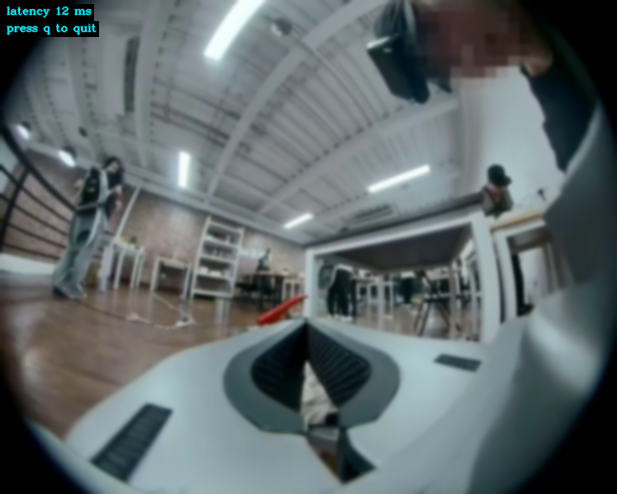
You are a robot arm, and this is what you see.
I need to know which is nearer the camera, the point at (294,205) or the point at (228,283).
the point at (228,283)
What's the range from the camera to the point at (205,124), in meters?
around 1.87 meters
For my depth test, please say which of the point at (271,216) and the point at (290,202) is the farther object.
the point at (271,216)
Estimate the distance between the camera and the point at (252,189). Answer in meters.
around 3.61 meters
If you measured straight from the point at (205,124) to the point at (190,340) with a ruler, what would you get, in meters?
around 3.29 meters
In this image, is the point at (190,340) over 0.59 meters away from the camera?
yes
